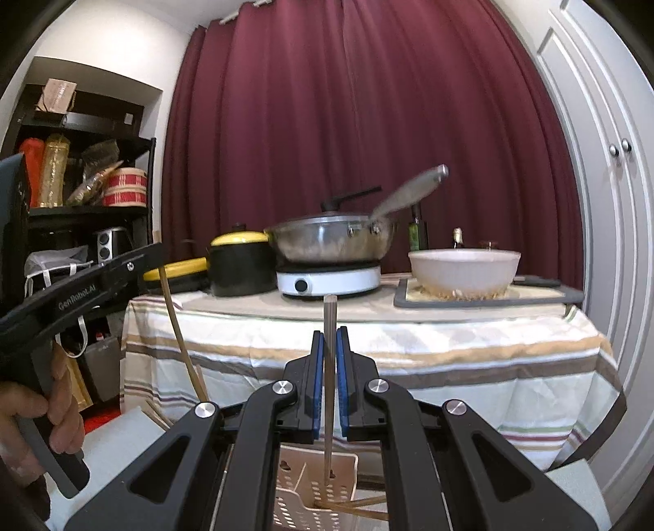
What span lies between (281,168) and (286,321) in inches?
28.52

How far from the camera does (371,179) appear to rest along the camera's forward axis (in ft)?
2.744

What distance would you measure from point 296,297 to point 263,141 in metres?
0.773

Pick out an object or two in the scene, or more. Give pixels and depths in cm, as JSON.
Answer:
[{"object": "perforated basket", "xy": [315, 486], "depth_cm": 24.3}]

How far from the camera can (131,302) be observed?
0.674 m

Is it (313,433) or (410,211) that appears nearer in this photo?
(313,433)

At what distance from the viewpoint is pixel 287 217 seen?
0.981 meters

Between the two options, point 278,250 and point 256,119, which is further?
point 256,119

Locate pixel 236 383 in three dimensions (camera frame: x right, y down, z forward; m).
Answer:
(-0.188, 0.219, 0.450)

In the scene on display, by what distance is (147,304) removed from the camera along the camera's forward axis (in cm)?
64.5

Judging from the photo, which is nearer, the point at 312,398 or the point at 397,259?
the point at 312,398

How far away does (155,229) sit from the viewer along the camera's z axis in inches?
38.06

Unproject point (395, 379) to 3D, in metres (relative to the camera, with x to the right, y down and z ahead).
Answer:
(0.099, 0.156, 0.342)

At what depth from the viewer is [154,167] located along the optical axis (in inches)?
36.73

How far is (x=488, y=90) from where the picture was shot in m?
0.607

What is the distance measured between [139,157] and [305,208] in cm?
95.5

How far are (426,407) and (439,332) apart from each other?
0.331 metres

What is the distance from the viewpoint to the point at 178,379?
1.733 ft
